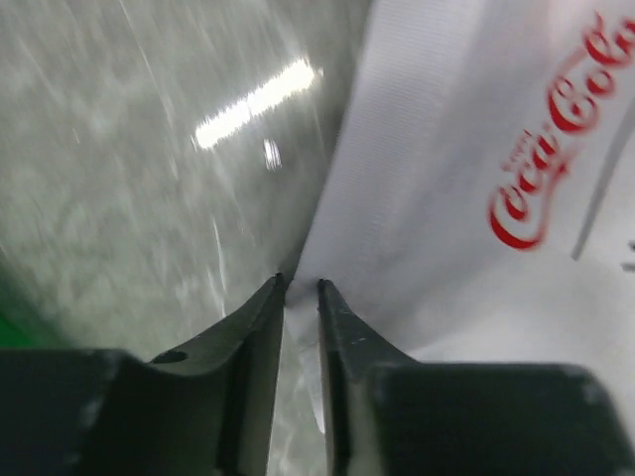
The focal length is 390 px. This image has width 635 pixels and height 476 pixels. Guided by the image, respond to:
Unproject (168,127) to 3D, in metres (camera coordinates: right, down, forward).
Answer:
(-0.051, -0.039, 0.133)

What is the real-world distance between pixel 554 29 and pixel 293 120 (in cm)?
7.9

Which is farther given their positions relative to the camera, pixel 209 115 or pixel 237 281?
pixel 237 281

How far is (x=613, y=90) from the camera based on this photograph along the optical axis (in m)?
0.111

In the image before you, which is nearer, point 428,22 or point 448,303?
point 428,22

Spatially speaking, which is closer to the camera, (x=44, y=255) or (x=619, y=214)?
(x=619, y=214)

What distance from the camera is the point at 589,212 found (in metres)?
0.126

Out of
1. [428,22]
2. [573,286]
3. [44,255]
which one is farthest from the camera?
[44,255]

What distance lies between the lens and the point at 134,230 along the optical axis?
151mm

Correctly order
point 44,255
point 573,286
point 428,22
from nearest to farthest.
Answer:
point 428,22 < point 573,286 < point 44,255

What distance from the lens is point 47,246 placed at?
15.7cm

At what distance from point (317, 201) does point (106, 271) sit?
0.307ft

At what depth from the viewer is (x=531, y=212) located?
5.09 inches

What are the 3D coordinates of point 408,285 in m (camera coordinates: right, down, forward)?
(0.034, 0.017, 0.145)

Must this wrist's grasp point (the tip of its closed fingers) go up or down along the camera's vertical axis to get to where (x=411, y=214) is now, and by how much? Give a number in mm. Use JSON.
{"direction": "up", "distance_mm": 27}

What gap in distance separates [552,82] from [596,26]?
1.6cm

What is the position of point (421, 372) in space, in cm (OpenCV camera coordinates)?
(0.9, 1.1, 3.3)

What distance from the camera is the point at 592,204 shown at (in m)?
0.125

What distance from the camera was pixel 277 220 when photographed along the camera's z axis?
14.4 centimetres

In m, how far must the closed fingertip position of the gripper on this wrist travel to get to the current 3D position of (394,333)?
0.042

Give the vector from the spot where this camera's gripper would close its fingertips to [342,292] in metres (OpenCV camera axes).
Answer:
(0.016, 0.002, 0.001)

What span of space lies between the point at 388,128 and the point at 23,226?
0.147 metres

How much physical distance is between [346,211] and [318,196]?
11mm

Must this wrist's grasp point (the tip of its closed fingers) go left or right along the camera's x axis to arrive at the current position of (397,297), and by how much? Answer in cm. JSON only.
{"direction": "right", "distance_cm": 3.7}

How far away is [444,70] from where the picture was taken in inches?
4.54

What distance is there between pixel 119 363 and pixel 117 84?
0.123 meters

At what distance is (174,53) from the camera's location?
4.82 inches
